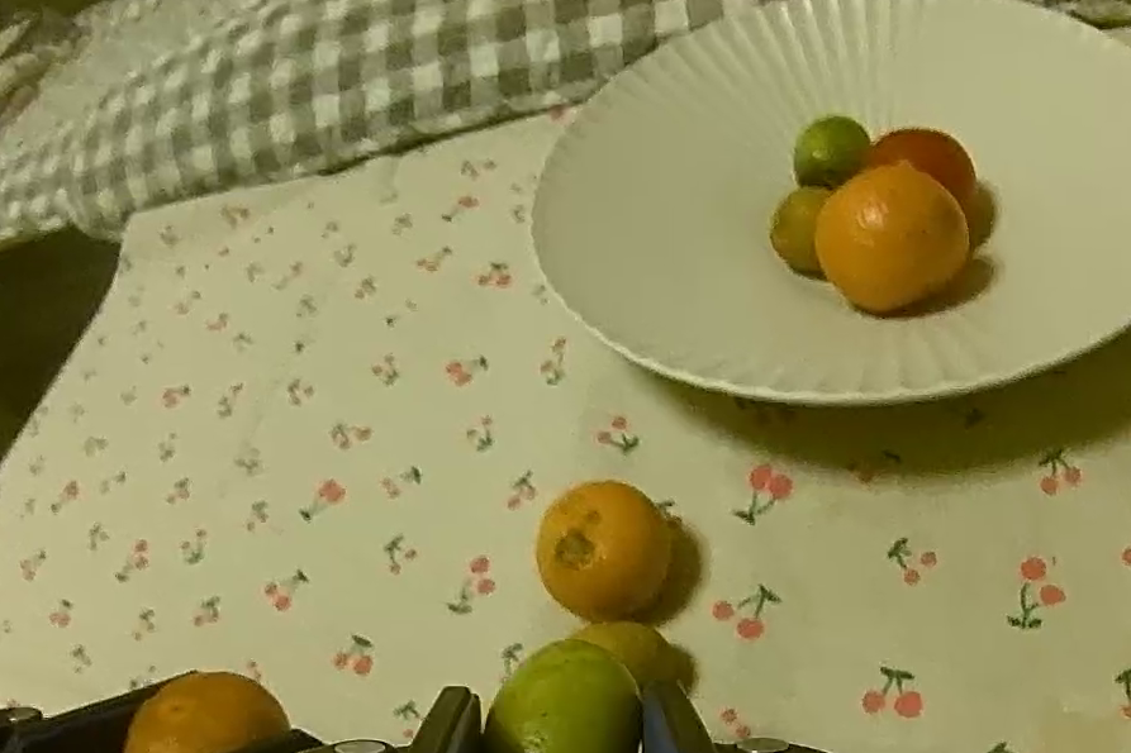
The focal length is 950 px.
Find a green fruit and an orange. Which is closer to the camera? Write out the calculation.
Green fruit: at (561, 733), depth ≈ 12.4 cm
Orange: at (603, 539), depth ≈ 22.8 cm
Compare the depths: 12.4 < 22.8
Closer to the camera: green fruit
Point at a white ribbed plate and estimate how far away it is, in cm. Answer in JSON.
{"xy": [660, 190], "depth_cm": 30.6}
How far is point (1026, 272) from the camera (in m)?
0.243
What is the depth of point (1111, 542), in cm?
19.9
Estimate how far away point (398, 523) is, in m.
0.296
